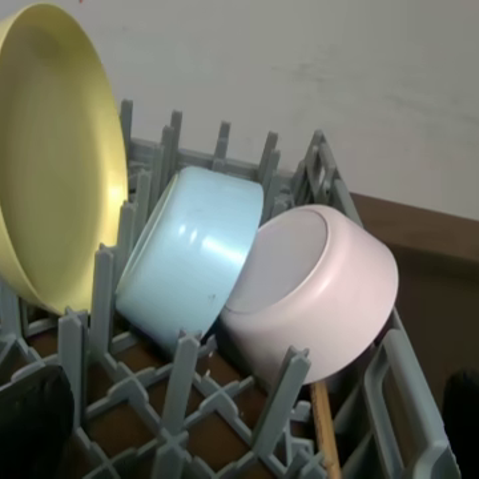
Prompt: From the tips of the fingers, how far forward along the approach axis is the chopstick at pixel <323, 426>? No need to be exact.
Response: about 11 cm

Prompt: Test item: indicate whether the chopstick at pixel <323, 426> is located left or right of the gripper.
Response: right

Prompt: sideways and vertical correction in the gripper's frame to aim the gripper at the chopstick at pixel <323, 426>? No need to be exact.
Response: 4 cm to the right, 14 cm down

